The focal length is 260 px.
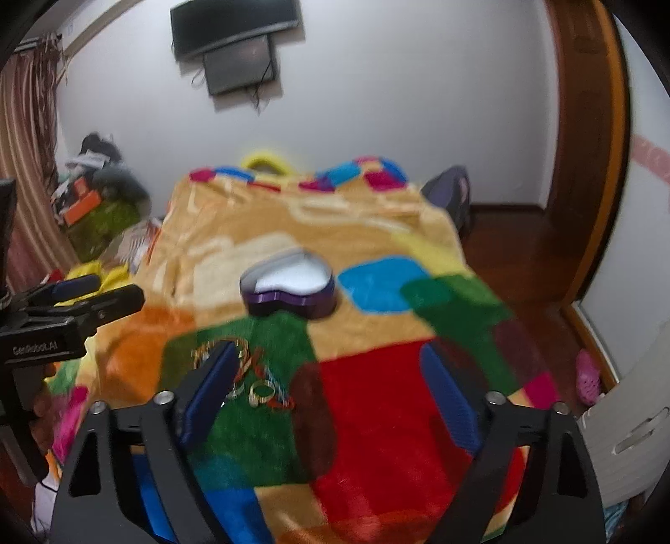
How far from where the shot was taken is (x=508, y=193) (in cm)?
148.6

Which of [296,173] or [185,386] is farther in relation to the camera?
[296,173]

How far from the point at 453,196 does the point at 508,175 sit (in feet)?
2.262

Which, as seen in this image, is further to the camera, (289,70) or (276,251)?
(289,70)

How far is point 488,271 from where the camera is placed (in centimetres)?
114.2

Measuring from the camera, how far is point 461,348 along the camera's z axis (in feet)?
0.647

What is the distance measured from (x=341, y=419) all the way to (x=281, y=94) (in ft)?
4.976

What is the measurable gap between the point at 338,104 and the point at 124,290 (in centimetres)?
145.8

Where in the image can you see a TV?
[234,24]

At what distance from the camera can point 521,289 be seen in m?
1.008

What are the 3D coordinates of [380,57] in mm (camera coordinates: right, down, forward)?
(294, -1198, 1009)

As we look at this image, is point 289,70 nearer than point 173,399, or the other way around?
point 173,399

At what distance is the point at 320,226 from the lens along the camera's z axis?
414mm

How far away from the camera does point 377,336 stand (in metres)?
0.219

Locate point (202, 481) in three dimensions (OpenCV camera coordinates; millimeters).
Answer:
(-86, 141, 121)

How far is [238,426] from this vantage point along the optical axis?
0.163m

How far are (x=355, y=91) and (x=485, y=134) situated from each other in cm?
87.3

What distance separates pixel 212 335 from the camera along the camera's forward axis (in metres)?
0.252
